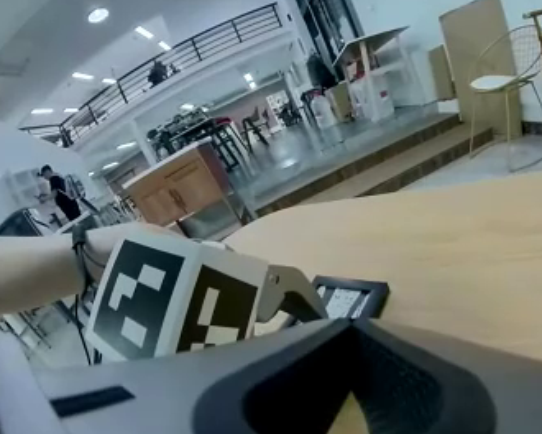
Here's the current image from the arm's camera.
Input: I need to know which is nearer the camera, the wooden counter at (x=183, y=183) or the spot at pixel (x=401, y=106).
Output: wooden counter at (x=183, y=183)
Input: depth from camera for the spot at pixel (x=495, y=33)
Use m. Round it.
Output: 0.90
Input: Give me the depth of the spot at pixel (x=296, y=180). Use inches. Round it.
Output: 75
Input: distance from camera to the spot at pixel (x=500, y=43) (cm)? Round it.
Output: 91
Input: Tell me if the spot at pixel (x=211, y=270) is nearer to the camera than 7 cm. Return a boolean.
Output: False
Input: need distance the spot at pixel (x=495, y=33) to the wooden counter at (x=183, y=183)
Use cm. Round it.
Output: 229
